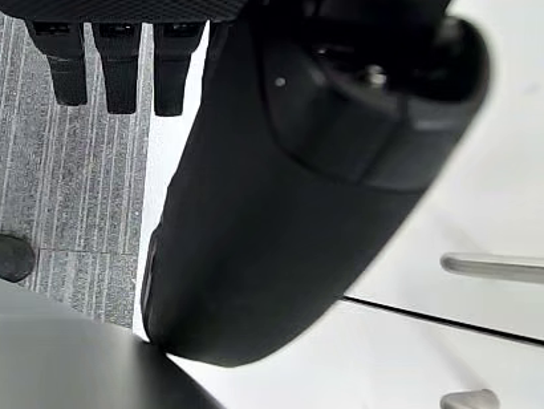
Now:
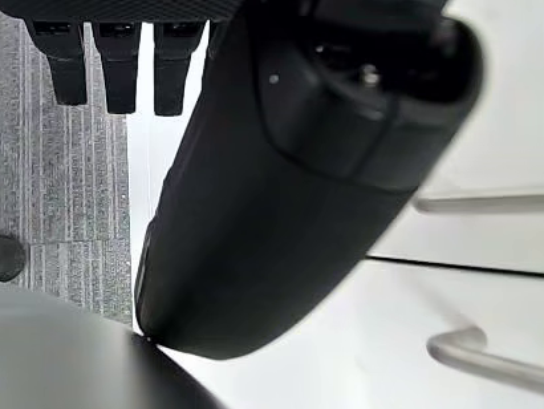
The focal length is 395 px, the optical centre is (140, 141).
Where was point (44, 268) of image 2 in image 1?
[51, 275]
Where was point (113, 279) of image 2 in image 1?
[117, 294]
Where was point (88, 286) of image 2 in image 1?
[91, 298]
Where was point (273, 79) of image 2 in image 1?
on the gripper
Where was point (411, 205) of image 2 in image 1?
[436, 261]
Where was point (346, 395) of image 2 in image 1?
out of view
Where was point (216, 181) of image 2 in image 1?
on the gripper
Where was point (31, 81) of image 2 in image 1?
hidden
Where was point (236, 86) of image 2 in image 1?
on the gripper
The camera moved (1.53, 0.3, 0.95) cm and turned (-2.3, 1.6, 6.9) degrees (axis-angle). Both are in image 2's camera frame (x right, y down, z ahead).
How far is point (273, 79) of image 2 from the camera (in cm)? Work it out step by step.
In image 1: it moves with the camera, so can't triangulate
Depth ≈ 4.0 cm
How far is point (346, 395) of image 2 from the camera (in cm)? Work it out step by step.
In image 1: out of view, so can't triangulate
Depth ≈ 23.3 cm
